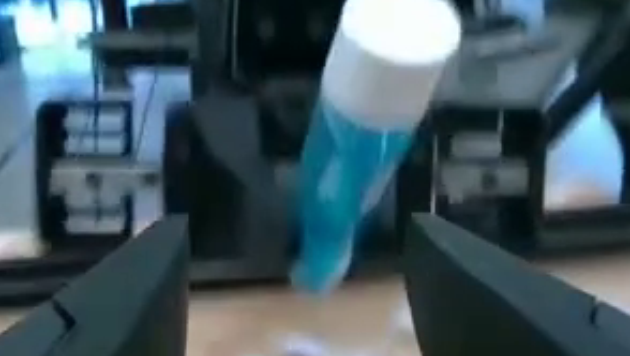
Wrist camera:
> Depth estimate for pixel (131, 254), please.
approx. 0.089 m
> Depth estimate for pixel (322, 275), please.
approx. 0.184 m
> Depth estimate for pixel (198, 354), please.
approx. 0.529 m
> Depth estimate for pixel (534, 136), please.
approx. 0.267 m
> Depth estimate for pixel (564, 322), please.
approx. 0.074 m
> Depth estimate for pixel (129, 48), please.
approx. 1.144 m
